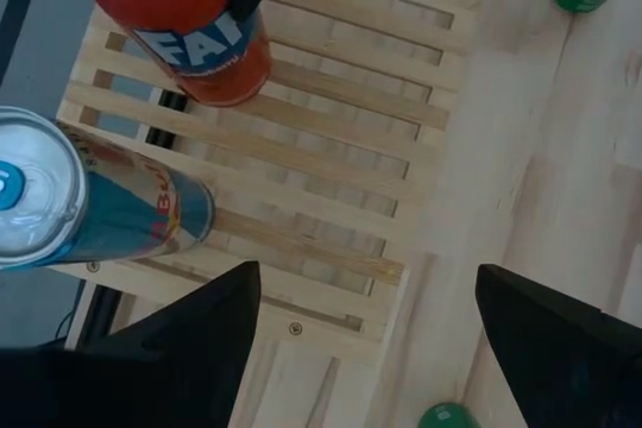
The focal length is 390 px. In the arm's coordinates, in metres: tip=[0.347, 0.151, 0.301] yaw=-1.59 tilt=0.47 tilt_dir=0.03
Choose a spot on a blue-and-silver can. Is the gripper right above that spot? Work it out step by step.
Blue-and-silver can: at (68, 190)
Going straight down, the gripper lands at: (366, 274)
Offset right in the image ≈ -0.097 m
Offset up in the image ≈ 0.029 m
Image right, in the arm's axes = (cos(yaw), sin(yaw)) = (cos(-1.59), sin(-1.59)) = (-0.019, -1.000)
Image up, in the arm's axes = (-sin(yaw), cos(yaw)) = (1.000, -0.019)
Move = offset right · image right + offset up · image up = -0.097 · (-0.019, -1.000) + 0.029 · (1.000, -0.019) = (0.031, 0.096) m
Goal = tip + move = (0.347, 0.151) + (0.031, 0.096) = (0.378, 0.247) m
Distance to move = √(0.031² + 0.096²) = 0.101 m
Lined up (within 0.02 m)? 0.101 ≥ 0.02, so no
